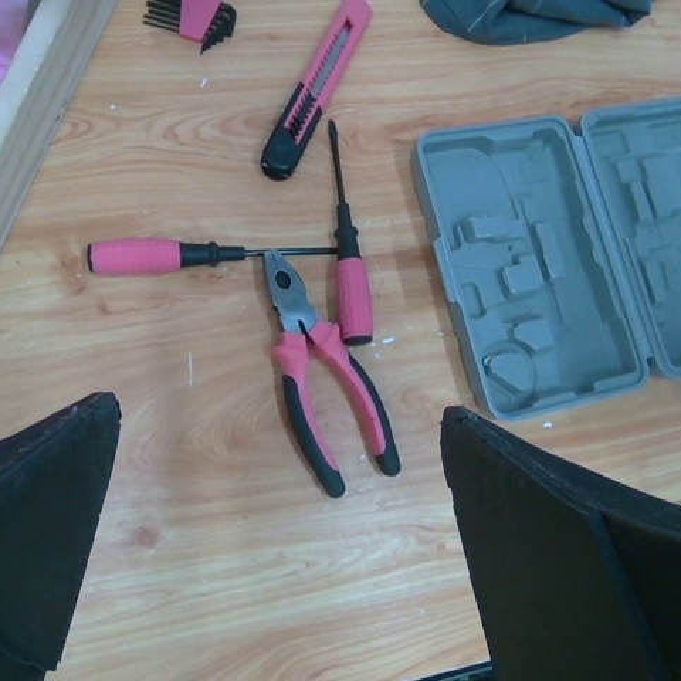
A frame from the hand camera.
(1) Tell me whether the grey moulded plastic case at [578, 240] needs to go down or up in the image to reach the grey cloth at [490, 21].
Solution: Up
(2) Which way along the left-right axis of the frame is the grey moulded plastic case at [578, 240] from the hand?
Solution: Right
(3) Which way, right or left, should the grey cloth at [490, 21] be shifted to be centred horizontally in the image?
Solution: Left
